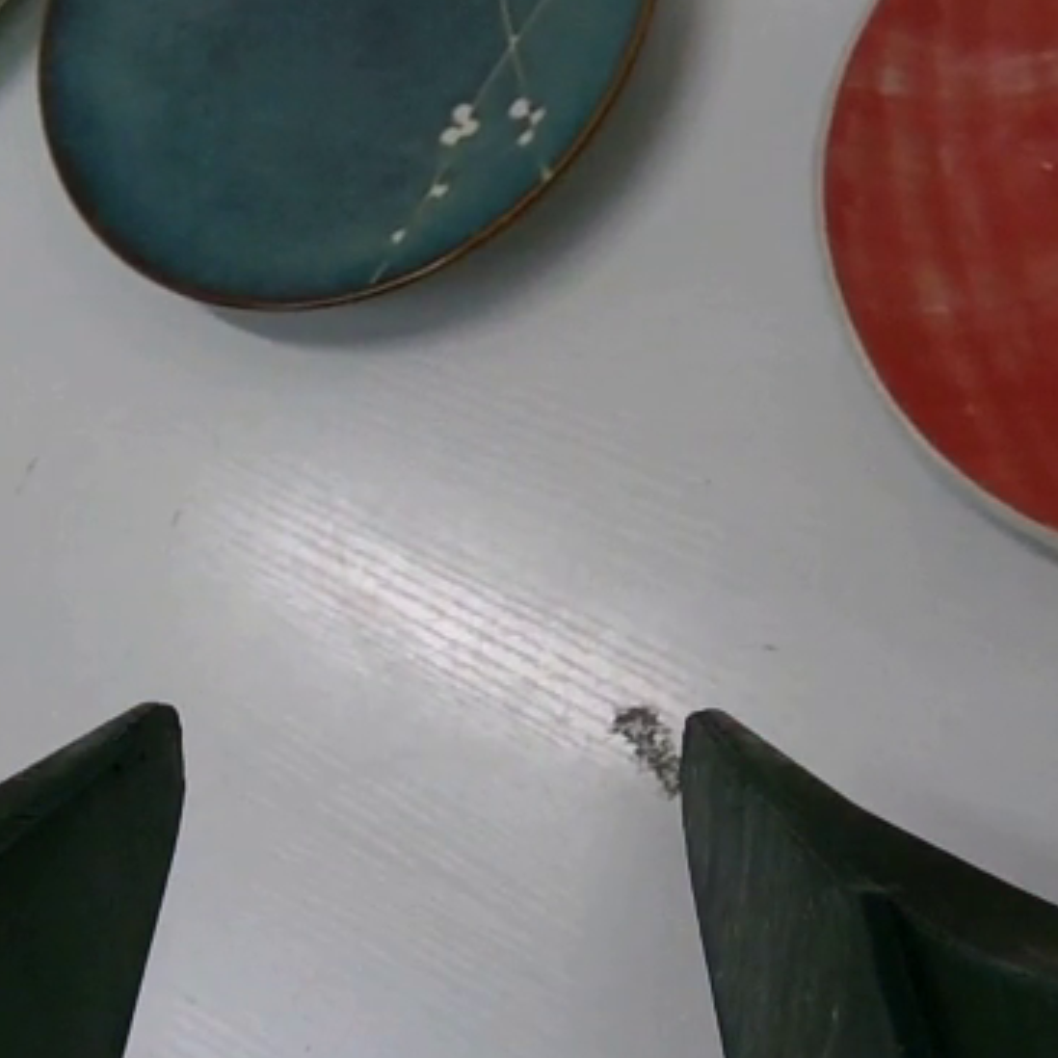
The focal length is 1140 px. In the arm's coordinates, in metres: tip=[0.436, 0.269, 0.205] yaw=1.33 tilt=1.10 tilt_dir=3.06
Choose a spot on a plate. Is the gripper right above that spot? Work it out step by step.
Plate: at (307, 102)
Where the gripper would land: (651, 780)
Error right in the image ≈ -0.104 m
Error up in the image ≈ 0.223 m
Image right, in the arm's axes = (cos(yaw), sin(yaw)) = (cos(1.33), sin(1.33)) = (0.238, 0.971)
Image up, in the arm's axes = (-sin(yaw), cos(yaw)) = (-0.971, 0.238)
Move = error right × image right + error up × image up = -0.104 × (0.238, 0.971) + 0.223 × (-0.971, 0.238) = (-0.241, -0.048) m
Target = tip + move = (0.436, 0.269) + (-0.241, -0.048) = (0.195, 0.221) m
Distance to move = √((-0.241)² + (-0.048)²) = 0.246 m
Lined up (within 0.02 m)? 0.246 ≥ 0.02, so no
